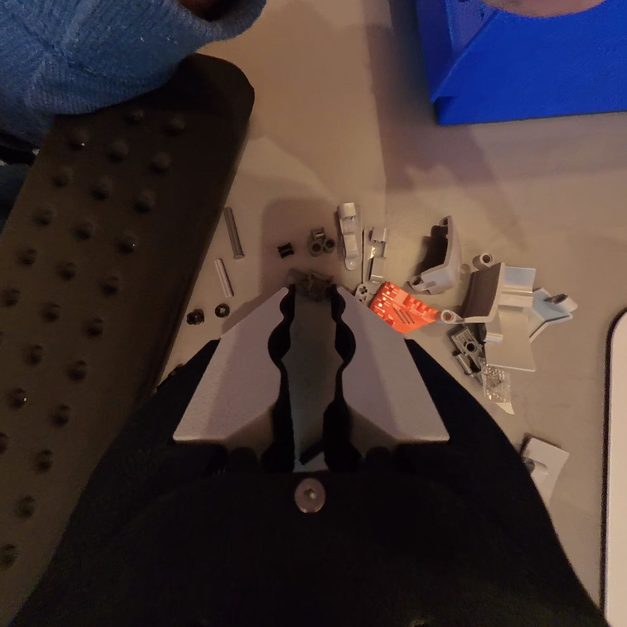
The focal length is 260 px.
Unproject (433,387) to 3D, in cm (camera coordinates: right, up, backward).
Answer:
(3.5, -2.1, -7.6)

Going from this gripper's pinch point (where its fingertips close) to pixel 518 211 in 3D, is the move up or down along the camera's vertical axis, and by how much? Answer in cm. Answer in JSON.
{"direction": "up", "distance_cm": 5.0}

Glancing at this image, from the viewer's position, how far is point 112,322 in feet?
0.431

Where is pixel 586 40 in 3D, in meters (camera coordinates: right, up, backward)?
(0.120, 0.120, -0.116)

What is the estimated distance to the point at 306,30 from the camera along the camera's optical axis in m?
0.170

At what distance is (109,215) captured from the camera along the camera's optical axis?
13.6 centimetres

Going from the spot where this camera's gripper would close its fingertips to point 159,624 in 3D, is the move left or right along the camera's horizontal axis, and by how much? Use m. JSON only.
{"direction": "left", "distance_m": 0.022}

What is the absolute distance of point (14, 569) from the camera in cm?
12.1

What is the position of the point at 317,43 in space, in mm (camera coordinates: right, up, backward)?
(3, 174, -169)

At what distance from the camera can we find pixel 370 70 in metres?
0.170

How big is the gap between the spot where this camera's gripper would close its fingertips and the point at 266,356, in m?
0.074

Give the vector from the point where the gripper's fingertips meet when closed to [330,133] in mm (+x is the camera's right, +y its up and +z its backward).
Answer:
(10, 99, -13)

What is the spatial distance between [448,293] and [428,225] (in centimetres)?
4.4

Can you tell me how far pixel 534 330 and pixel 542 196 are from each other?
0.285 ft

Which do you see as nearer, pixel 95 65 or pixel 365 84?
pixel 95 65

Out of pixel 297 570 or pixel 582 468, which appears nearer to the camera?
pixel 297 570

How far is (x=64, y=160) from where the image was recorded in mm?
137

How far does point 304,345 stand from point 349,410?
8.8 cm

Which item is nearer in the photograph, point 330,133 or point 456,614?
point 456,614

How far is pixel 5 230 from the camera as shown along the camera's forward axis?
133mm

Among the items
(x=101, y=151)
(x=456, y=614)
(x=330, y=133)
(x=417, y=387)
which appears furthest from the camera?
(x=330, y=133)

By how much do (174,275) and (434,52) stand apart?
0.573ft

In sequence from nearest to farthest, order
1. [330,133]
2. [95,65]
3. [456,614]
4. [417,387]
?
[456,614] → [417,387] → [95,65] → [330,133]

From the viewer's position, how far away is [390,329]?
99 mm

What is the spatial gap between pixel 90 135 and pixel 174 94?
4.9 centimetres

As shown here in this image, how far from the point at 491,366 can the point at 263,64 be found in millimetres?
231

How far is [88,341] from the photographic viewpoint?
130 millimetres
